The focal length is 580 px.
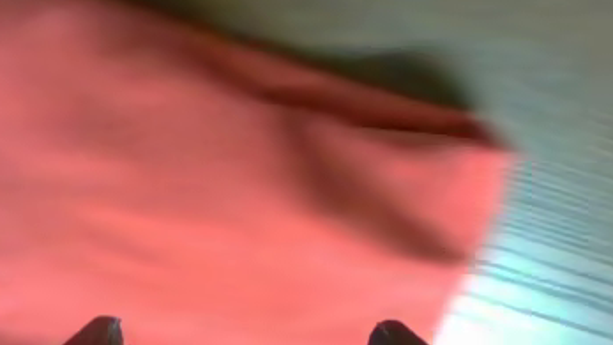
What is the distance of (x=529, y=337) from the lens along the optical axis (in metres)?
0.228

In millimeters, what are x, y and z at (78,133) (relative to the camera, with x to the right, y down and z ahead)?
(-68, -11, 163)

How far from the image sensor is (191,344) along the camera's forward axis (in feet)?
0.672

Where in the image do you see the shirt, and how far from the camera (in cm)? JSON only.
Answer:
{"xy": [126, 176], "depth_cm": 17.0}

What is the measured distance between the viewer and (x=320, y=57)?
17.7 cm

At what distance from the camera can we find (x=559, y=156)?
199 millimetres

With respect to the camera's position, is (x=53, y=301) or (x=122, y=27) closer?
(x=122, y=27)

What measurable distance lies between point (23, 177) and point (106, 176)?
2.5cm

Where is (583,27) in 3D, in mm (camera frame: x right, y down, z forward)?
(85, -45, 183)

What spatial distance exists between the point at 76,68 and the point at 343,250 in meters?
0.099

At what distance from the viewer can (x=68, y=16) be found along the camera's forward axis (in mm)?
152

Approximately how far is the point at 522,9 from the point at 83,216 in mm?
149

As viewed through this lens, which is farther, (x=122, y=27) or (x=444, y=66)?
(x=444, y=66)

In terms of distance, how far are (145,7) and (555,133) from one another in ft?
0.450

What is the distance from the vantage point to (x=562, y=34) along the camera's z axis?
0.183m

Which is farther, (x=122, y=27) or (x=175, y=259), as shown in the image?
(x=175, y=259)

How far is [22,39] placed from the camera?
0.491 ft

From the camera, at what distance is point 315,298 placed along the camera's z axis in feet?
0.653
